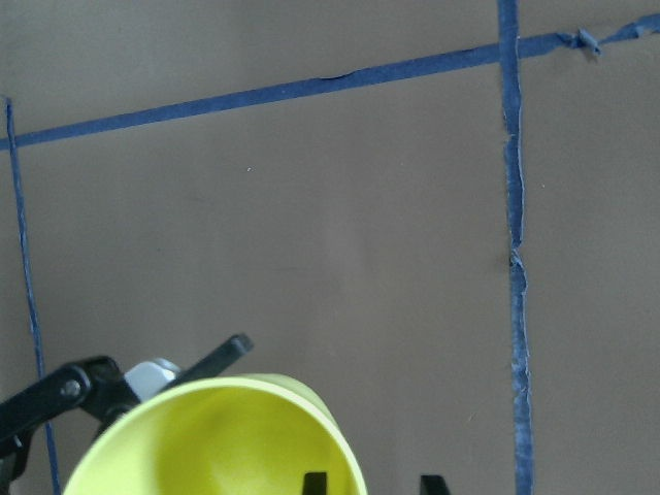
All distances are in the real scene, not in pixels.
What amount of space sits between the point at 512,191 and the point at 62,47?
35.4cm

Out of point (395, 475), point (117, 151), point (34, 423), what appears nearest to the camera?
point (34, 423)

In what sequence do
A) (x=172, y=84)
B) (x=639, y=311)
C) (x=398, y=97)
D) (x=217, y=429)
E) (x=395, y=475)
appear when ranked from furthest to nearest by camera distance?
1. (x=172, y=84)
2. (x=395, y=475)
3. (x=398, y=97)
4. (x=639, y=311)
5. (x=217, y=429)

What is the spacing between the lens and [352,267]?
0.985ft

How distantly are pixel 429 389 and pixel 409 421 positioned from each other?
25mm

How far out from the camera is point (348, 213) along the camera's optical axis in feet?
0.975

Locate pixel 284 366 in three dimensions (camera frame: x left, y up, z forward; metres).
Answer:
(0.032, -0.083, 0.327)

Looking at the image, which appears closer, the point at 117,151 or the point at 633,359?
the point at 633,359

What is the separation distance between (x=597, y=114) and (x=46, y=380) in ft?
0.883

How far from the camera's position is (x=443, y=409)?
11.29 inches

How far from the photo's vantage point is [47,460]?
0.434 meters

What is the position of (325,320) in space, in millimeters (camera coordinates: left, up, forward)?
(4, -49, 311)

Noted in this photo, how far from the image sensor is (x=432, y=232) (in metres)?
0.278

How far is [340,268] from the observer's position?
0.303 m

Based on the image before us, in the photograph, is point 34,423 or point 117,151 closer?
point 34,423

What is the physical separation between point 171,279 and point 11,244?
180 millimetres

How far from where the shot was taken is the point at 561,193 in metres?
0.250

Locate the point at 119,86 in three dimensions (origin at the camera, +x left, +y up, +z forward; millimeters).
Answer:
(159, 120, 357)

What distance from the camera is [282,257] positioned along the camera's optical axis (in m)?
0.319

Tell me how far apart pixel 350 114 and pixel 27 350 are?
364 millimetres

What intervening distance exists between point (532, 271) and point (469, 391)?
0.079 m

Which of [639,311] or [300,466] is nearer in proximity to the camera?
[300,466]

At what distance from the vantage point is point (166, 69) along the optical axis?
0.339 metres
